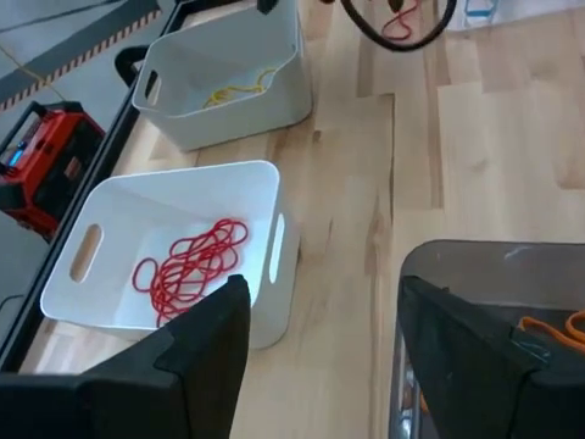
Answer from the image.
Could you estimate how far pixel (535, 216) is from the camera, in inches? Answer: 12.2 in
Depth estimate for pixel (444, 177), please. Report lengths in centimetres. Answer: 35.6 cm
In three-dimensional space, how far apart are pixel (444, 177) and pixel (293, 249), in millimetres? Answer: 151 mm
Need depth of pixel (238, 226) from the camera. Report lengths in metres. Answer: 0.392 m
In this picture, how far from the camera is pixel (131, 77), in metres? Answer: 0.629 m
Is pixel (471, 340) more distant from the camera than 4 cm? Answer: Yes
